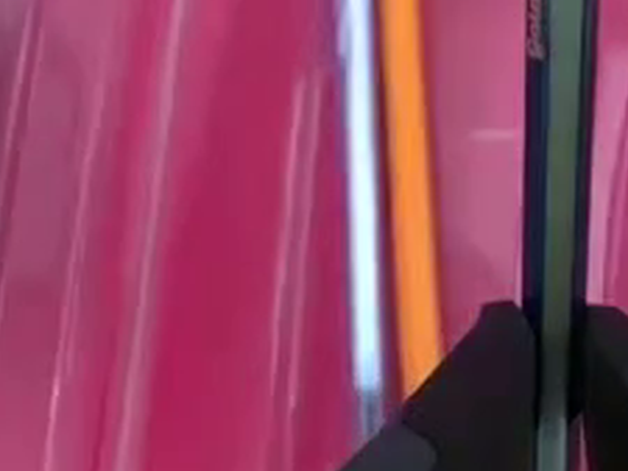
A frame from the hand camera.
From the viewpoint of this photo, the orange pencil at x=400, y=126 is 175 mm away.
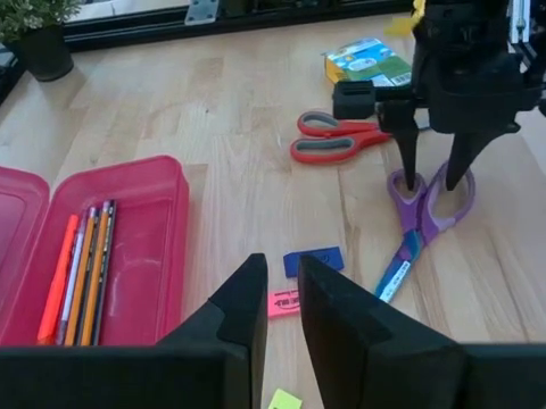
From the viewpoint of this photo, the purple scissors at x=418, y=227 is 330 mm away.
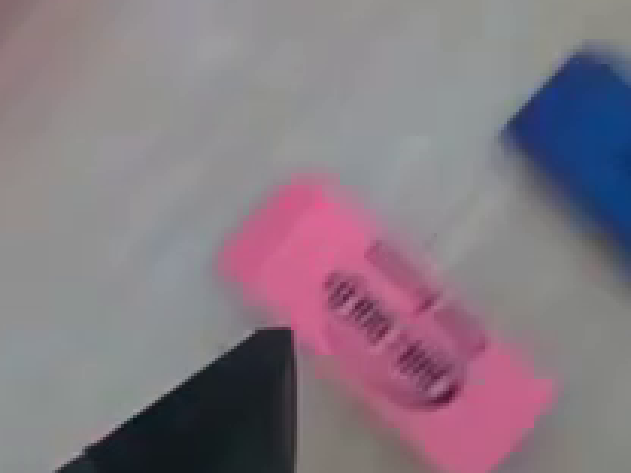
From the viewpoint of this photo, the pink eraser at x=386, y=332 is 141 mm away.
